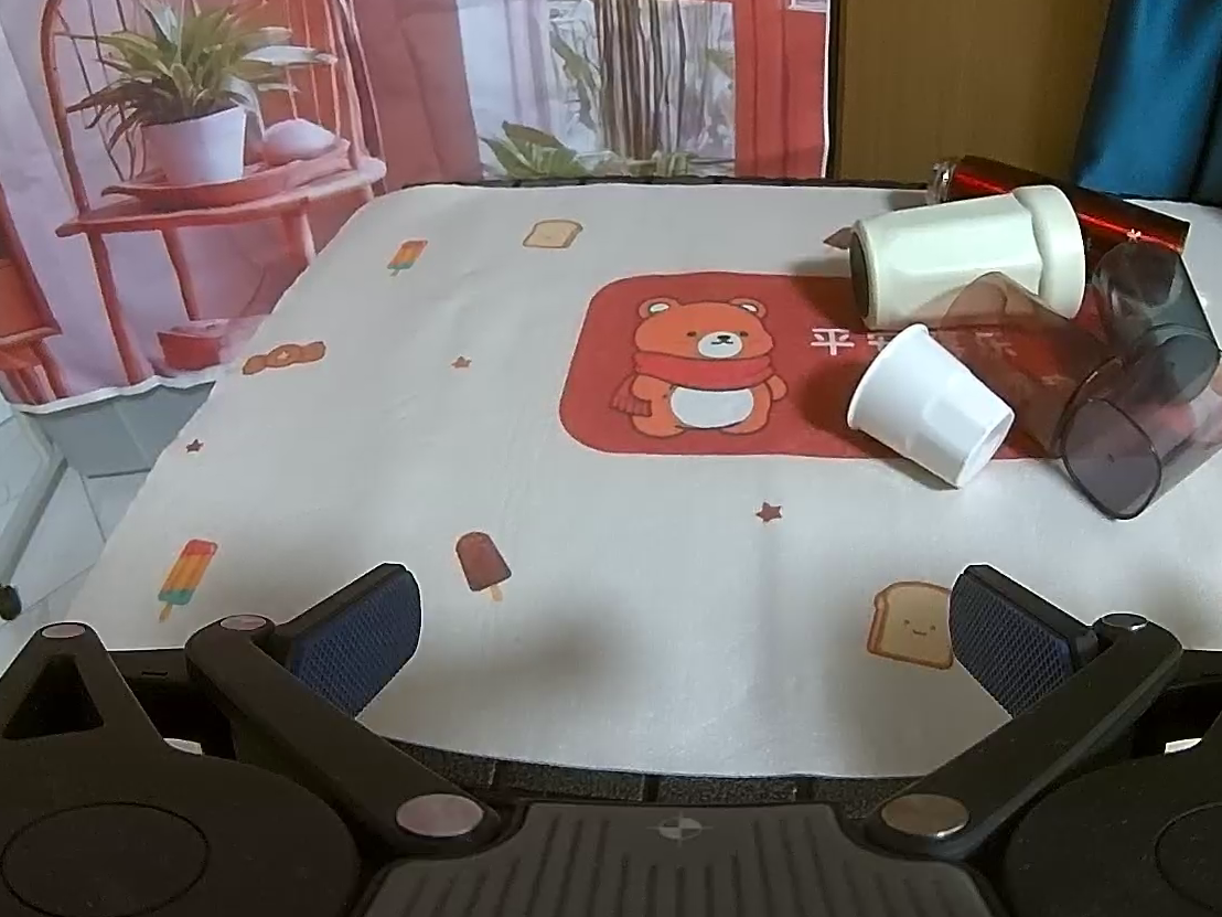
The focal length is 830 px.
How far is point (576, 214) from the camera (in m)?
0.642
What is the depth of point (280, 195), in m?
0.830
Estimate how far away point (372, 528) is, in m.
0.388
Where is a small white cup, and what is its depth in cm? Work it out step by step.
Position in the image: (922, 403)
Edge pixels: (871, 364), (990, 457)
Apparent span = sqrt((990 - 871)^2 + (457 - 364)^2) = 151 px
Actual span ≈ 7.4 cm
Distance from the camera = focal length * actual span / apparent span = 830 * 7.4 / 151 = 40.7 cm
